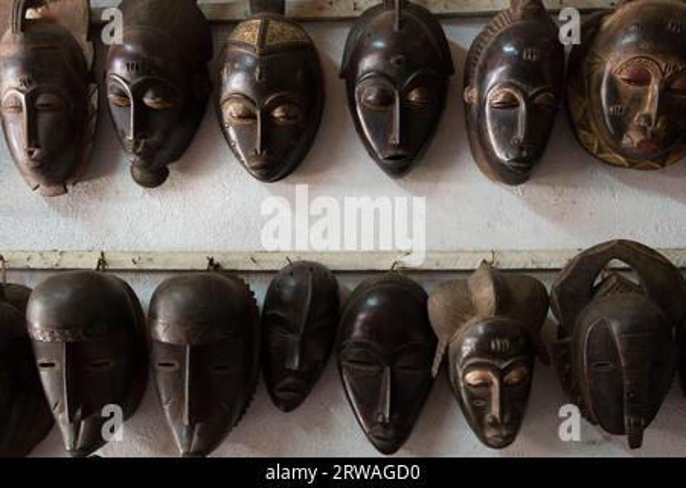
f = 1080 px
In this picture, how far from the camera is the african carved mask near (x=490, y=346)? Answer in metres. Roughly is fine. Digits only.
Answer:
1.6
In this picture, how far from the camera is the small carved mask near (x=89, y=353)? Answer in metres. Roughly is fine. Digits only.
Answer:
1.7
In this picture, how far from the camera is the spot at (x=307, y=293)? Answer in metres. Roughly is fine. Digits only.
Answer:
1.8
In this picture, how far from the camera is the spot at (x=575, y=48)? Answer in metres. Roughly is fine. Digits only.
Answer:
1.8
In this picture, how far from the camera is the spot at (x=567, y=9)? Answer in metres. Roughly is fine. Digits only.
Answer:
1.8
